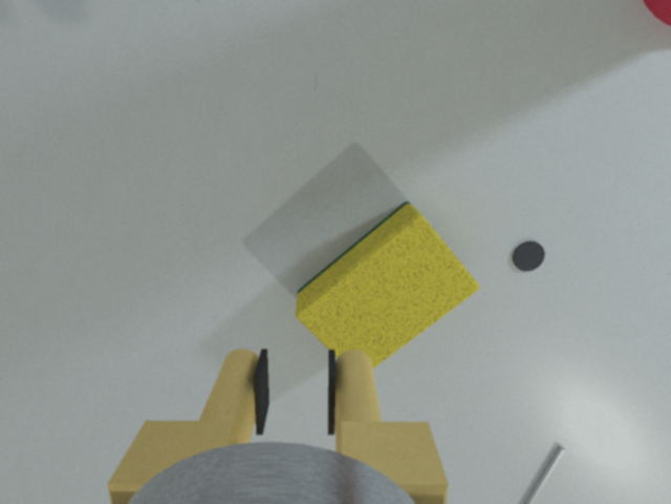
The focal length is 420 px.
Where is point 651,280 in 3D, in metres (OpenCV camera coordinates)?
(0.220, 0.020, 0.294)

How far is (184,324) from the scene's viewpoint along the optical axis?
29.2 cm

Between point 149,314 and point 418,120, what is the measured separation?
8.56 inches

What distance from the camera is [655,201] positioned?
27.6 cm

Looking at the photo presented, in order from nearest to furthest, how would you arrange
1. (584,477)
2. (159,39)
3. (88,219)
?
(159,39)
(88,219)
(584,477)

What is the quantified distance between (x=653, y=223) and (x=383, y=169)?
0.185 m

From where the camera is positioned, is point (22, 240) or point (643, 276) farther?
point (643, 276)

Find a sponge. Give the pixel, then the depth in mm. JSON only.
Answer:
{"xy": [385, 288], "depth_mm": 249}

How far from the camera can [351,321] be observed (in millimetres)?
255

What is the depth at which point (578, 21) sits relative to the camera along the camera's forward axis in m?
0.241

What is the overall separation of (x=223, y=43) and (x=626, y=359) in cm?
35.0

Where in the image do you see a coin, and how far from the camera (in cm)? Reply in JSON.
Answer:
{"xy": [528, 256], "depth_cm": 28.3}

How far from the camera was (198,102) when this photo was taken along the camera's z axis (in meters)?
0.247

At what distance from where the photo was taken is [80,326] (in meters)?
0.289

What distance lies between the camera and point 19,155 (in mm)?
252

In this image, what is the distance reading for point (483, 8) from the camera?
237mm

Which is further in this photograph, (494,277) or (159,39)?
(494,277)

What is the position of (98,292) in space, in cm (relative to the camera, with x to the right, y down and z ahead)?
(-15.8, 2.7, 28.2)

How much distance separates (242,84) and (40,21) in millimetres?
112
